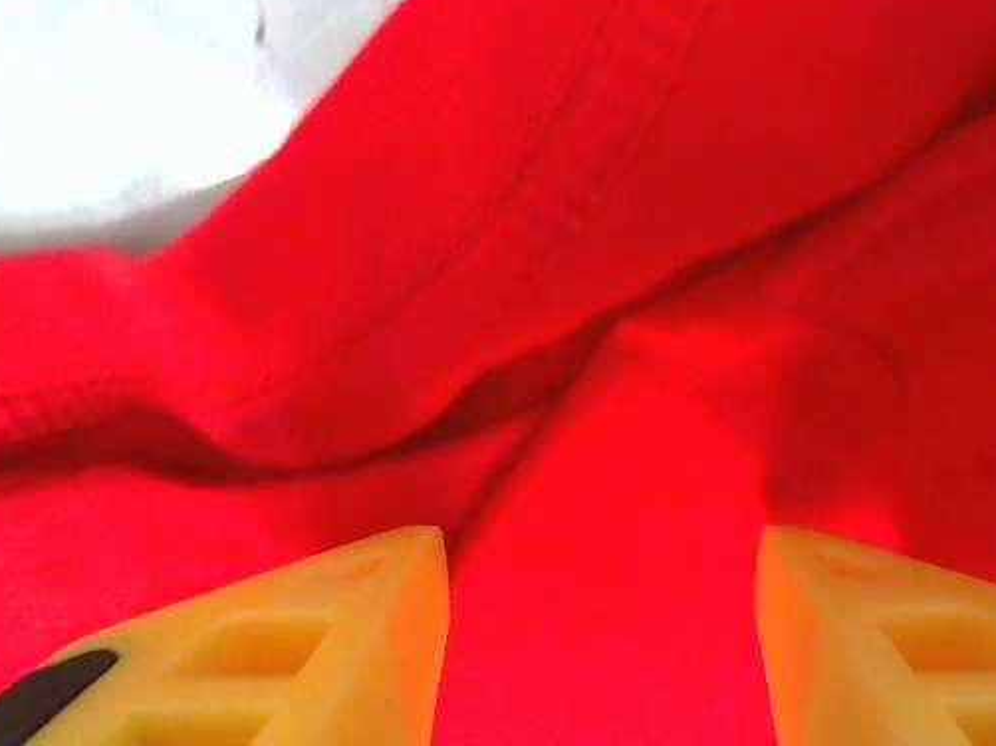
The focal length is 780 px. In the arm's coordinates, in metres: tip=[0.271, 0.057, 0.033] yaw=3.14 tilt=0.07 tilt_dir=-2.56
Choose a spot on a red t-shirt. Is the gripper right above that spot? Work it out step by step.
Red t-shirt: at (766, 92)
Spot straight below the gripper: (601, 557)
Gap right in the image ≈ 0.017 m
Gap up in the image ≈ 0.054 m
Image right, in the arm's axes = (cos(yaw), sin(yaw)) = (cos(3.14), sin(3.14)) = (-1.000, 0.002)
Image up, in the arm's axes = (-sin(yaw), cos(yaw)) = (-0.002, -1.000)
Move = gap right × image right + gap up × image up = 0.017 × (-1.000, 0.002) + 0.054 × (-0.002, -1.000) = (-0.017, -0.054) m
New position = tip + move = (0.271, 0.057) + (-0.017, -0.054) = (0.254, 0.003) m
Distance to move = √((-0.017)² + (-0.054)²) = 0.057 m
Lined up (within 0.02 m)? 0.057 ≥ 0.02, so no
